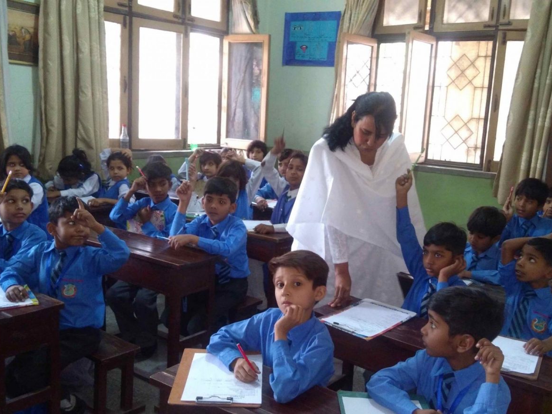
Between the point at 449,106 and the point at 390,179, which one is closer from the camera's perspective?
the point at 390,179

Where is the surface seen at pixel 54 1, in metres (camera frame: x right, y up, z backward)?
(-1.69, 1.57, -4.33)

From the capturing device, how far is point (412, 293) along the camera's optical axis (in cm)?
198

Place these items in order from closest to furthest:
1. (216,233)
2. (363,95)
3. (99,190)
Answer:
(363,95)
(216,233)
(99,190)

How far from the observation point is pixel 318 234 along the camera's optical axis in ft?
6.73

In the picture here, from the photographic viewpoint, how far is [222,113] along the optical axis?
20.2ft

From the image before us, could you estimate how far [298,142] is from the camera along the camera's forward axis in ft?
19.8

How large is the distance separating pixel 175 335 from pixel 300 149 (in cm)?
377

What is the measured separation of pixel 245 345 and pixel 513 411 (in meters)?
0.69

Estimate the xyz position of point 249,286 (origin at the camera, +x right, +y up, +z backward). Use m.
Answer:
(-0.16, -0.47, -3.33)

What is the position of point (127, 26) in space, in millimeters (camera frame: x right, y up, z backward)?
(-1335, 1621, -5076)

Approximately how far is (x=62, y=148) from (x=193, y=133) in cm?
161

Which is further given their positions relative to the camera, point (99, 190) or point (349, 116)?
point (99, 190)

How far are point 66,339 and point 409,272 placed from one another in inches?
50.4

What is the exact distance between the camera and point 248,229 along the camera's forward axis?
9.97 feet

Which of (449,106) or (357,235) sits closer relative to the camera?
(357,235)

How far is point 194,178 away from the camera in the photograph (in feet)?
10.2

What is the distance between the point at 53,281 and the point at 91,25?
3.11 metres

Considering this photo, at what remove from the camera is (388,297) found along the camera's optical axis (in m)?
2.17

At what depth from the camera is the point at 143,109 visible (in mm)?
5449

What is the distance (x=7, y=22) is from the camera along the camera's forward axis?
4151 mm

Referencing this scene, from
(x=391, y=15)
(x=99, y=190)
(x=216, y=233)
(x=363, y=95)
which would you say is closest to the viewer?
(x=363, y=95)

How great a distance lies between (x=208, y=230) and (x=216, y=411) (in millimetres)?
1613
